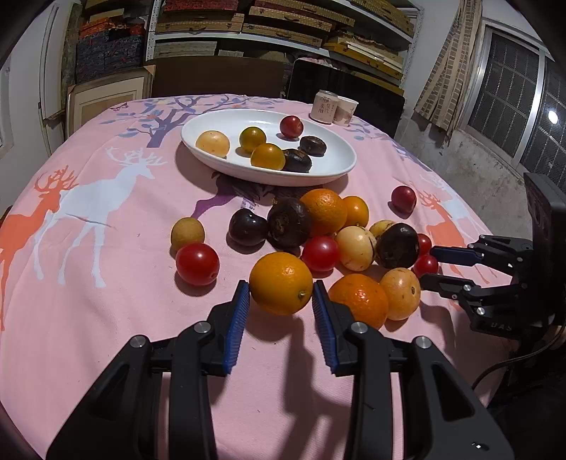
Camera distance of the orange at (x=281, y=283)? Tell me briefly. The range from the camera to the orange at (x=281, y=283) is 0.110 metres.
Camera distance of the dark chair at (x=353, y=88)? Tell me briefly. The range from the camera to the dark chair at (x=353, y=88) is 1.227 metres.
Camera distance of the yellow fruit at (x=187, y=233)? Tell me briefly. The range from the camera to the yellow fruit at (x=187, y=233) is 0.149 metres.
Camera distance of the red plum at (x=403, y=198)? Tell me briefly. The range from the camera to the red plum at (x=403, y=198) is 0.261 metres.
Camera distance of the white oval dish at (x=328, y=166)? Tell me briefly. The range from the camera to the white oval dish at (x=328, y=166) is 0.304 metres.
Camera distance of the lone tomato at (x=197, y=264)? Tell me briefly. The range from the camera to the lone tomato at (x=197, y=264) is 0.130 metres.
